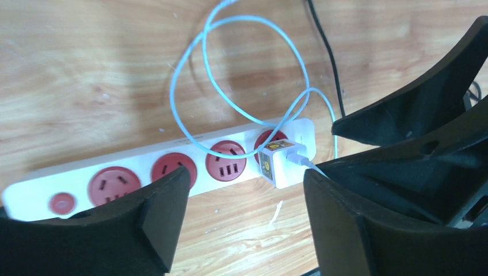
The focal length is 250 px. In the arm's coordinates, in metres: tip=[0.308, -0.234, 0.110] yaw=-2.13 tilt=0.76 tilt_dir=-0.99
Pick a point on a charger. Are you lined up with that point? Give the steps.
Charger: pixel (285, 162)
Spot straight below the gripper: (217, 146)
Gap right in the picture ≈ 0.047 m
Gap up in the picture ≈ -0.009 m
Picture right, in the arm's axes = (cos(yaw), sin(yaw)) = (cos(-2.13), sin(-2.13)) = (-0.531, -0.848)
Picture up, in the arm's axes = (-sin(yaw), cos(yaw)) = (0.848, -0.531)
Move = gap right * picture right + gap up * picture up = 0.047 * (-0.531, -0.848) + (-0.009) * (0.848, -0.531) = (-0.033, -0.035) m
Goal = tip + move = (0.308, -0.234) + (-0.033, -0.035) = (0.275, -0.269) m
Distance to move = sqrt((-0.033)^2 + (-0.035)^2) = 0.048 m
Lined up (within 0.02 m)? 0.048 >= 0.02, so no
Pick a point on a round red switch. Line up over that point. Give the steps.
Round red switch: pixel (63, 201)
Spot straight below the gripper: (217, 146)
Gap right in the picture ≈ -0.117 m
Gap up in the picture ≈ -0.034 m
Picture right, in the arm's axes = (cos(yaw), sin(yaw)) = (cos(-2.13), sin(-2.13)) = (-0.531, -0.848)
Picture up, in the arm's axes = (-sin(yaw), cos(yaw)) = (0.848, -0.531)
Move = gap right * picture right + gap up * picture up = -0.117 * (-0.531, -0.848) + (-0.034) * (0.848, -0.531) = (0.033, 0.117) m
Goal = tip + move = (0.308, -0.234) + (0.033, 0.117) = (0.341, -0.117) m
Distance to move = sqrt(0.033^2 + 0.117^2) = 0.122 m
Lined up before moving (within 0.02 m)? 0.122 >= 0.02, so no
